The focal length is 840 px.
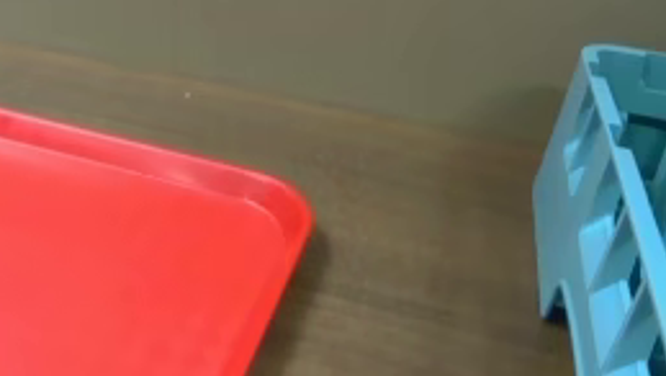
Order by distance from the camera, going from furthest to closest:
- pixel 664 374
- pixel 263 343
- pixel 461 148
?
pixel 461 148 > pixel 263 343 > pixel 664 374

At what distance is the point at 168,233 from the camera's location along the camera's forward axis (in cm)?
45.7

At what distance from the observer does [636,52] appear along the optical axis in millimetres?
523

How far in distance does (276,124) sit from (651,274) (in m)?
0.340

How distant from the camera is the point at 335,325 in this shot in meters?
0.415

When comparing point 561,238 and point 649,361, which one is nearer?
point 649,361

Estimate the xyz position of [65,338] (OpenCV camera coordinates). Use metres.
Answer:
(-0.121, 0.067, 0.375)

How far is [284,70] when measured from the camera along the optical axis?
636 mm

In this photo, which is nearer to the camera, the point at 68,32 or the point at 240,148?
the point at 240,148

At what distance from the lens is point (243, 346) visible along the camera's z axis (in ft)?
1.225

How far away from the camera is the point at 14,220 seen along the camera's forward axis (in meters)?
0.444

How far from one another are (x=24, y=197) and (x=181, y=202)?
0.292 feet

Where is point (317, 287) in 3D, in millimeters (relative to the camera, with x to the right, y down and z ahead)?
(-9, 51, 440)

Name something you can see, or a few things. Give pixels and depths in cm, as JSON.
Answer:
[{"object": "rack", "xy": [608, 253], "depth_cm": 36.2}]

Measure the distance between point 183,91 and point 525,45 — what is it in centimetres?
25.2

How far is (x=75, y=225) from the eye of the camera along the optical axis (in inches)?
17.74

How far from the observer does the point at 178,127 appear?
570 mm

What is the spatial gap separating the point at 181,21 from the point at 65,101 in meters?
0.110
